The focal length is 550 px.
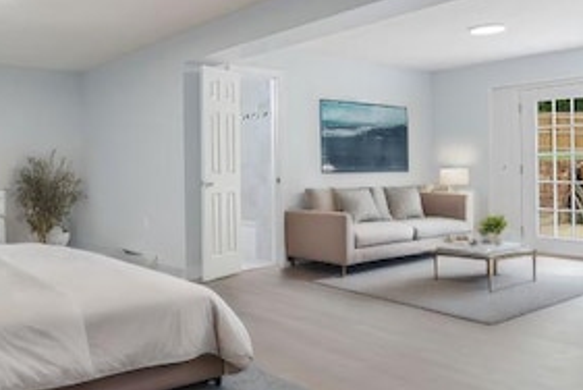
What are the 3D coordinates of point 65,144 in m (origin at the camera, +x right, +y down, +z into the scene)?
(-2.97, -0.67, 6.65)

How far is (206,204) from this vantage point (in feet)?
17.2

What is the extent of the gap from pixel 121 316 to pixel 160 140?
3261 millimetres

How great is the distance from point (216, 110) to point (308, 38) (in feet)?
4.26

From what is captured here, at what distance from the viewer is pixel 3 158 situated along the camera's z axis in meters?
6.03

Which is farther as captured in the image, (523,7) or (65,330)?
(523,7)

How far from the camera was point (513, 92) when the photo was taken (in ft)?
26.1

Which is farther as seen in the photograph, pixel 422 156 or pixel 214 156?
pixel 422 156

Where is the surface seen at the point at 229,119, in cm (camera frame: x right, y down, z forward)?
(-67, -77, 551)

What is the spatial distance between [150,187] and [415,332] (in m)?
2.94

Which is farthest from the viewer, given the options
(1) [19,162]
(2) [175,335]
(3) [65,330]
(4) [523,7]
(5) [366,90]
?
(5) [366,90]

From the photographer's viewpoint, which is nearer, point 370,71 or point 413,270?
point 413,270

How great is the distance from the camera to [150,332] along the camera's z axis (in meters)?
2.51

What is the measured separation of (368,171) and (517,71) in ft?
7.27

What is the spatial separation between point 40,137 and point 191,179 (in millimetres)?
2564

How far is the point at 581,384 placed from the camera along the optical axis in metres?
3.31

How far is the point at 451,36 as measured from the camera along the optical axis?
20.5 feet

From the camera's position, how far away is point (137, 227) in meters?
5.80

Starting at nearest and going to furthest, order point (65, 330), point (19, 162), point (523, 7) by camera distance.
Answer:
point (65, 330) → point (523, 7) → point (19, 162)

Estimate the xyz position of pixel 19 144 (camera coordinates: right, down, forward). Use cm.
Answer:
(-337, -63, 617)

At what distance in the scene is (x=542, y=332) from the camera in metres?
4.25

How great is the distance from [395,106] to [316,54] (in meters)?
1.63

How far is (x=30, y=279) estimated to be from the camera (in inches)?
103
